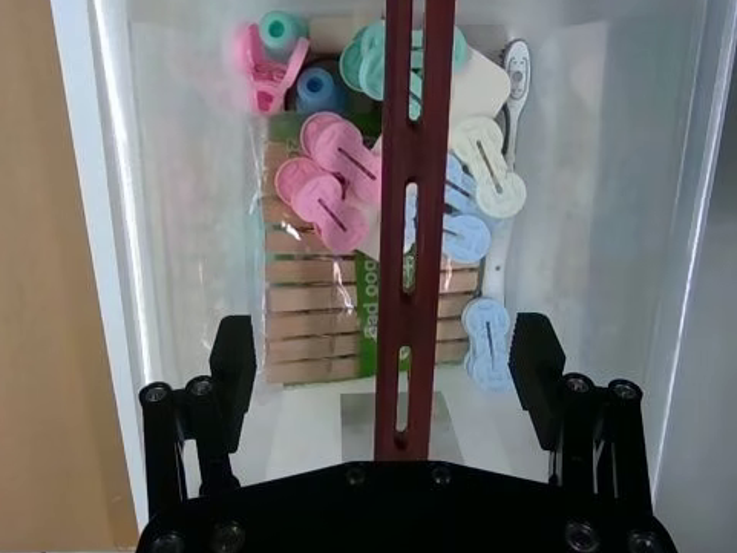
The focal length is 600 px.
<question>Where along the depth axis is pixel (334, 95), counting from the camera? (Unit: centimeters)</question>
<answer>30.8 cm</answer>
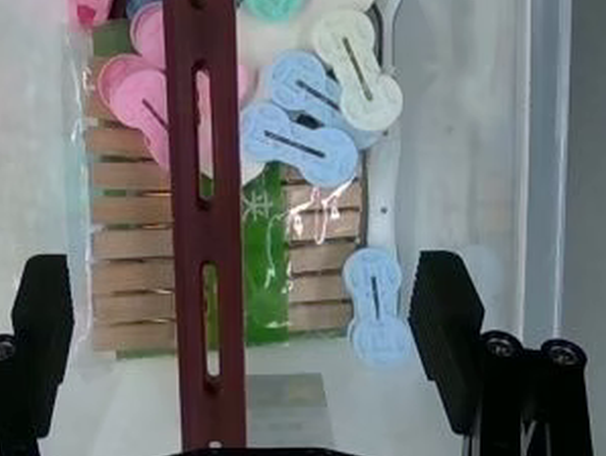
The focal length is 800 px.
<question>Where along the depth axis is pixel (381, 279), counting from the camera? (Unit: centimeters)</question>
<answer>38.0 cm</answer>
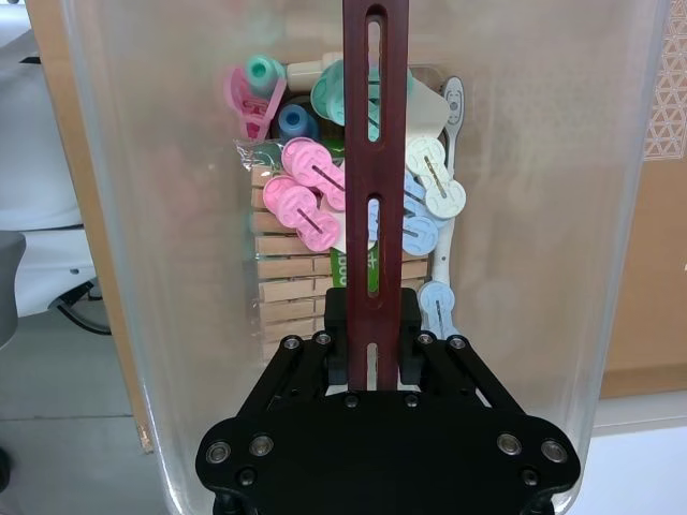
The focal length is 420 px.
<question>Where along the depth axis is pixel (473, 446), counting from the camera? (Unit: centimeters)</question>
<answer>10.8 cm</answer>
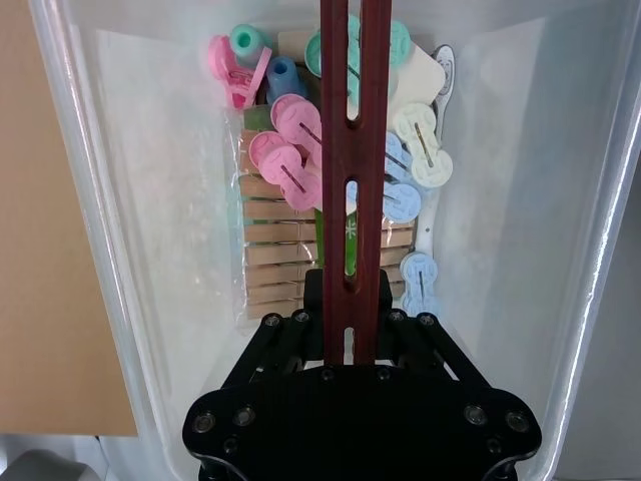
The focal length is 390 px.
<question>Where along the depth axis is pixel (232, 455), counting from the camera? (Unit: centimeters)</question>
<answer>9.9 cm</answer>
